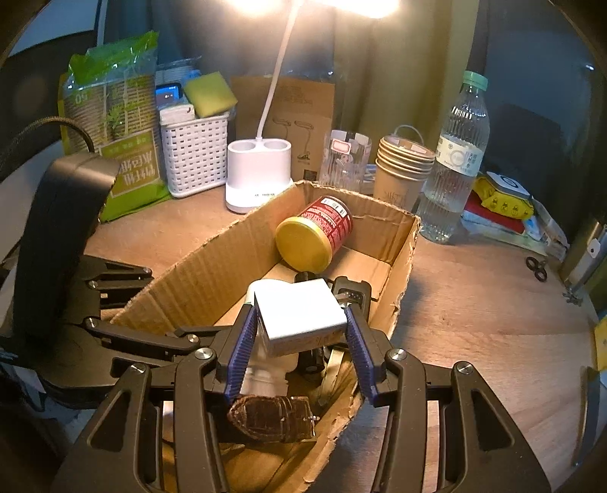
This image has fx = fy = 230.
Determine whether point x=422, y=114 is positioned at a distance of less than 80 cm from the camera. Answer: Yes
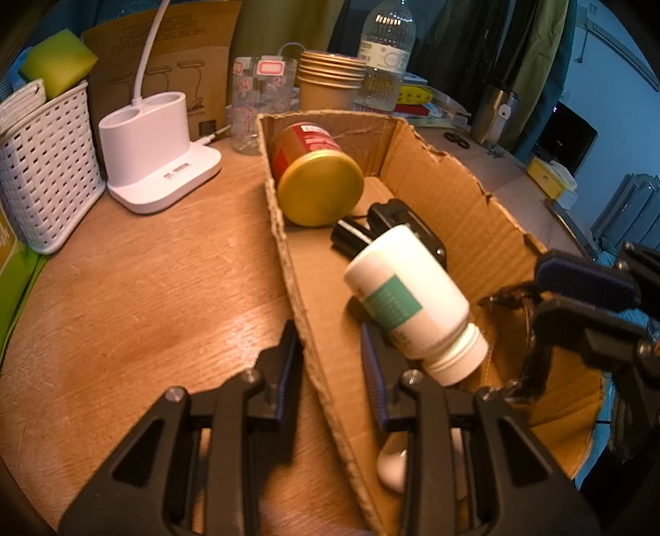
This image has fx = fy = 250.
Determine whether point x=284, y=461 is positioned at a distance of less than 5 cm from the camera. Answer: No
